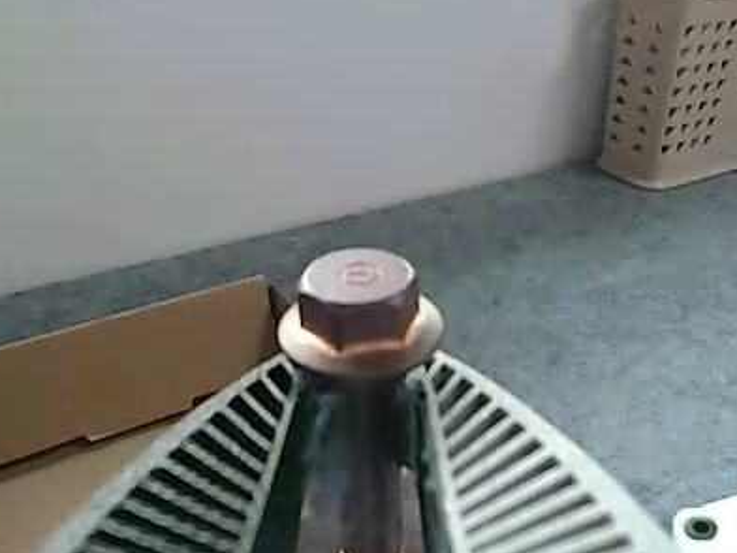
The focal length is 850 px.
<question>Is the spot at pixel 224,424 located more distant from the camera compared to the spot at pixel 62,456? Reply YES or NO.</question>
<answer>NO</answer>
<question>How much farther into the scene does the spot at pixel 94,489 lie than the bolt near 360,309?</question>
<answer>0.266 metres</answer>
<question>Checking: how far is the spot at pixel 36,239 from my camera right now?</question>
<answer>0.506 metres</answer>
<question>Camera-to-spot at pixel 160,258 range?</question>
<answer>0.552 metres</answer>
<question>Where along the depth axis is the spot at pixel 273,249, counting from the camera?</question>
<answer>0.566 metres</answer>
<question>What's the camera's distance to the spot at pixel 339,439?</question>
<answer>0.118 metres</answer>
